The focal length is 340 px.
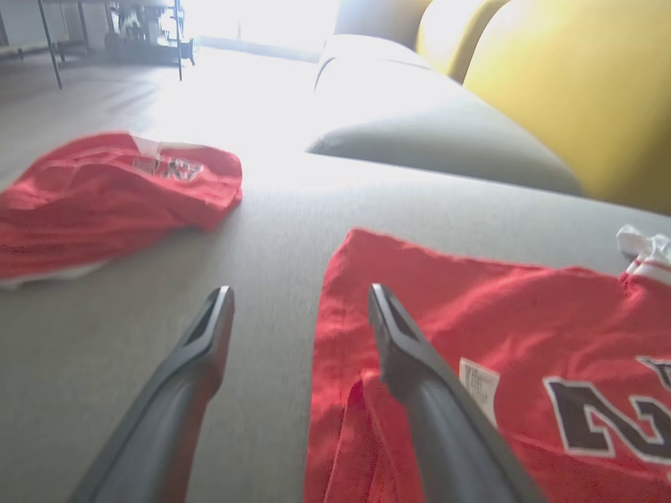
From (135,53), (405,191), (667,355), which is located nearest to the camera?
(667,355)

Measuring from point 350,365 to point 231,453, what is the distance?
0.08 meters

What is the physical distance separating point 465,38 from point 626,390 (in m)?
1.65

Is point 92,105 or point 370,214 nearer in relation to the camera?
point 370,214

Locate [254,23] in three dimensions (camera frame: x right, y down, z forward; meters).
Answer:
(-0.754, -2.153, 3.070)

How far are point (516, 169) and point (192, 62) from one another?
2499 millimetres

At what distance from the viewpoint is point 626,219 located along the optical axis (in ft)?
1.48

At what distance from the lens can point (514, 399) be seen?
210mm

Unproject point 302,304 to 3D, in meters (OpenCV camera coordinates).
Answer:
(-0.023, 0.036, 0.236)

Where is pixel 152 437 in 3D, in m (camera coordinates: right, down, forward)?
(-0.033, 0.033, 0.058)

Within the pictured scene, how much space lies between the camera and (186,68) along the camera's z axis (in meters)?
2.27

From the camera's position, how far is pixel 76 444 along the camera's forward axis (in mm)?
149

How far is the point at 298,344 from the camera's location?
0.21m

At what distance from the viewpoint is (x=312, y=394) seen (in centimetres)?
19.0

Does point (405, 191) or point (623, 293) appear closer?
point (623, 293)

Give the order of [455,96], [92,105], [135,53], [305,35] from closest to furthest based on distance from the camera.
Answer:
[455,96]
[92,105]
[135,53]
[305,35]

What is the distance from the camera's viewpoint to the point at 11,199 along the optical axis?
228 millimetres

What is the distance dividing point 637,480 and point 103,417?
27.1cm

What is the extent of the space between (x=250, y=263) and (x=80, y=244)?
0.388 ft

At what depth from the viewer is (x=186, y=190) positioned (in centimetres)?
27.9

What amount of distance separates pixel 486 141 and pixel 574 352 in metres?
0.56

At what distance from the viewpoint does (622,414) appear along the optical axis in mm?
218

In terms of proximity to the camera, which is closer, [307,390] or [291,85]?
[307,390]
